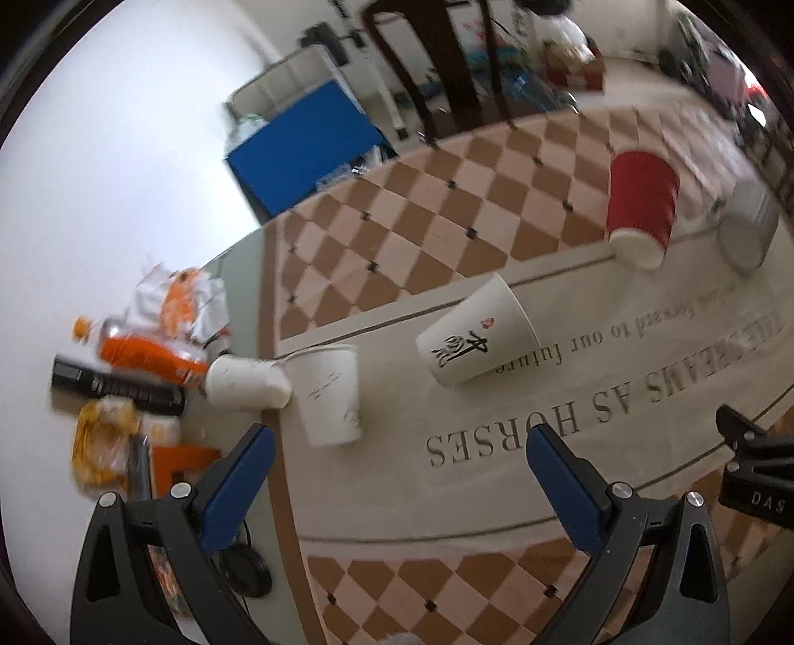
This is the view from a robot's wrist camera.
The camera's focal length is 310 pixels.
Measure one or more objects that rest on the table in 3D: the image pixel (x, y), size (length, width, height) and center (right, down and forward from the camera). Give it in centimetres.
white paper cup: [489, 329], [8.6, 5.7, 7.1], [6.7, 1.9, 25.0] cm
white paper cup: [324, 379], [8.7, 6.3, 6.7], [-5.8, 7.3, 28.4] cm

